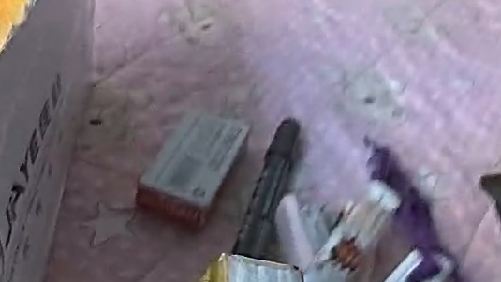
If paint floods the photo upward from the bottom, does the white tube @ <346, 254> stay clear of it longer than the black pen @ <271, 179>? no
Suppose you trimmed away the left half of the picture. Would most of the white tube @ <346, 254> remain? yes
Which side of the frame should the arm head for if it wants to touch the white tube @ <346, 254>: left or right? right
